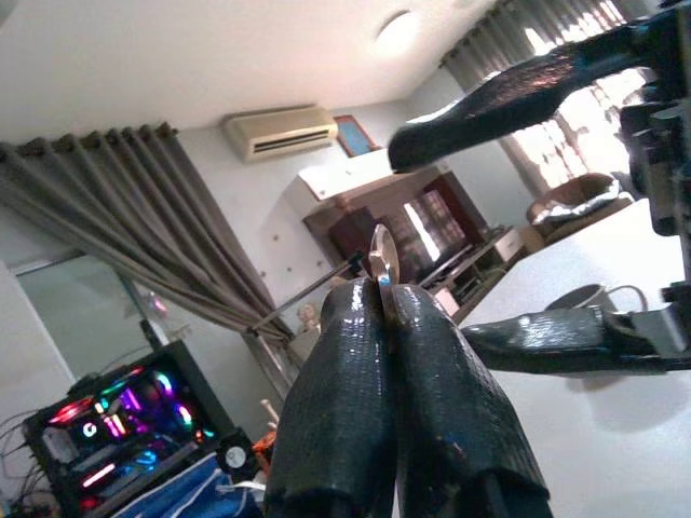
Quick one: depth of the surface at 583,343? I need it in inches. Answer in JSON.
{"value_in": 5.2}
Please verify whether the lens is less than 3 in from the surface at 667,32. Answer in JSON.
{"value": false}
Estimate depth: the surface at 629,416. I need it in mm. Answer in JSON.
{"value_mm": 398}
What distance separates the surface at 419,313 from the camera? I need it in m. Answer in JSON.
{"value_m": 0.077}
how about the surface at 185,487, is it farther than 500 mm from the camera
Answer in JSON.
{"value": true}
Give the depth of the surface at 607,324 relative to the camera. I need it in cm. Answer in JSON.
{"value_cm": 13.6}
